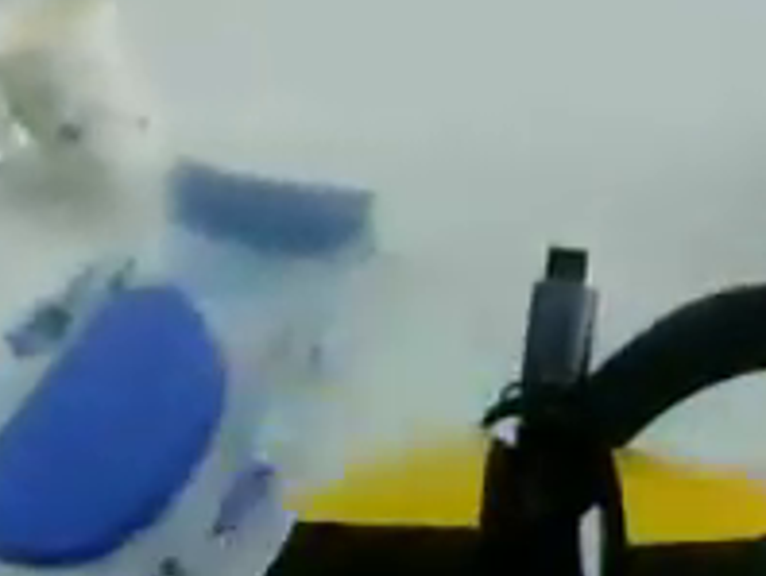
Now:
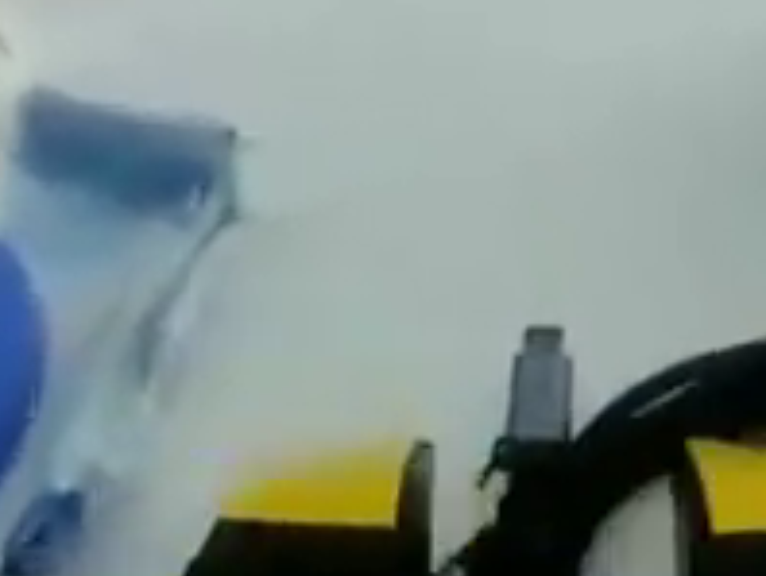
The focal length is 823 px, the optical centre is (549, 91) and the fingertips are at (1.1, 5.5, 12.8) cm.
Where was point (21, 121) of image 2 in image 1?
[175, 189]
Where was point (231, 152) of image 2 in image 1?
[368, 208]
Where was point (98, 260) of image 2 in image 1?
[263, 297]
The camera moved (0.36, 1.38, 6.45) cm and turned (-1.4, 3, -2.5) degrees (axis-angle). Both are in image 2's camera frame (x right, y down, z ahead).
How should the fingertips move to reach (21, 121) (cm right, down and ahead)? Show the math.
Same point in image 1: (175, 189)
Lens distortion: too large to triangulate
Estimated depth: about 21.4 cm
Right of the camera: about -16.1 cm
Down from the camera: about 0.9 cm
Offset = (right, down, depth) - fingertips = (-16.1, 0.9, 21.4) - (1.1, 5.5, 12.8) = (-17.2, -4.6, 8.6) cm
Between the fingers? no
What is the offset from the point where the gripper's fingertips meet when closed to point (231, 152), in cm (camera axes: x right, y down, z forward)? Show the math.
Same point in image 1: (368, 208)
Lens distortion: too large to triangulate
Estimated depth: about 18.4 cm
Right of the camera: about -7.5 cm
Down from the camera: about 1.4 cm
Offset = (right, down, depth) - fingertips = (-7.5, 1.4, 18.4) - (1.1, 5.5, 12.8) = (-8.6, -4.1, 5.6) cm
Between the fingers? no
